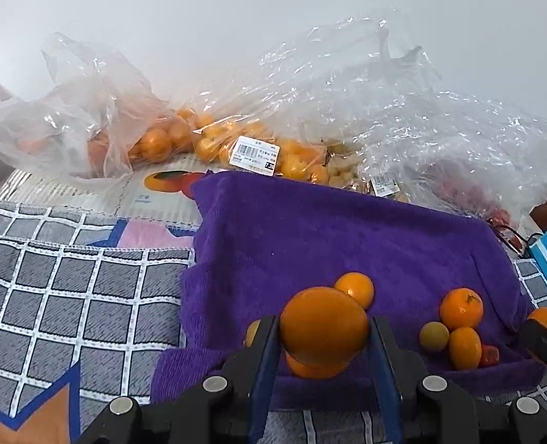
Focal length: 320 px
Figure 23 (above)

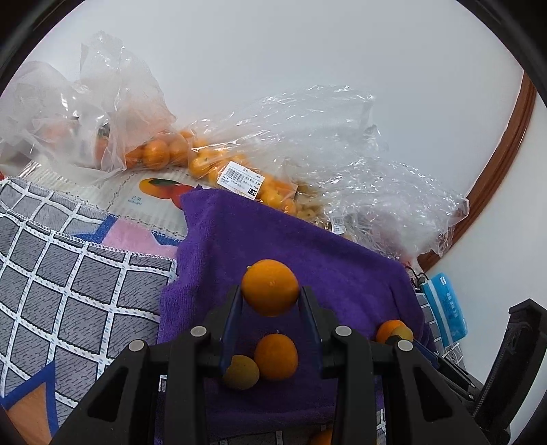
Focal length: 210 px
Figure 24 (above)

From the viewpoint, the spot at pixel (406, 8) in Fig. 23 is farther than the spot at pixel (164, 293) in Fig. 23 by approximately 100 mm.
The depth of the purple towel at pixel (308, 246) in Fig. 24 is 256 mm.
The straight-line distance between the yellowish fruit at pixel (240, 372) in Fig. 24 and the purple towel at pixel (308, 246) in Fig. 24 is 175 mm.
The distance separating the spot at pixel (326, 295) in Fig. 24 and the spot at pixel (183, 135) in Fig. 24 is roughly 291 mm.
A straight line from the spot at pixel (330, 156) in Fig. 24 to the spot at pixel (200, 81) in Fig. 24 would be 238 mm long.
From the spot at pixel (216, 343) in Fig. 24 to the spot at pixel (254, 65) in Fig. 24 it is 347 mm.
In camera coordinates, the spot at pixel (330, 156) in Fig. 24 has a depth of 294 mm.
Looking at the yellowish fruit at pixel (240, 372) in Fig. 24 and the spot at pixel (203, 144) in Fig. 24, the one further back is the spot at pixel (203, 144) in Fig. 24.
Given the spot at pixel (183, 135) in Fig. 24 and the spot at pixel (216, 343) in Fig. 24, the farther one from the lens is the spot at pixel (183, 135) in Fig. 24.
